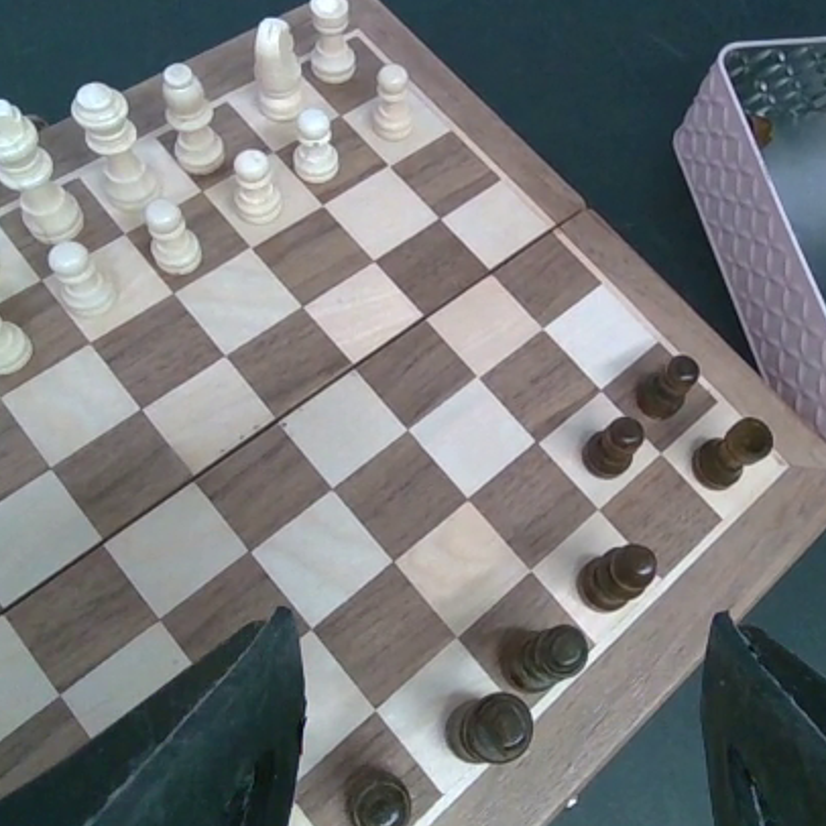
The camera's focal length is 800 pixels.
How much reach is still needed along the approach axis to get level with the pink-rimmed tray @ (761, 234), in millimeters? Around 228 mm forward.
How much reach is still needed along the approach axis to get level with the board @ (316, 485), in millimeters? Around 138 mm forward.
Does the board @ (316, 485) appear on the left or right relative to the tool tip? Left for the board @ (316, 485).
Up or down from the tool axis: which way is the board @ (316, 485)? It's down.
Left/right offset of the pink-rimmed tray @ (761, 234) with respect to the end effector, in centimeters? Best guess: 9.5 cm to the right.
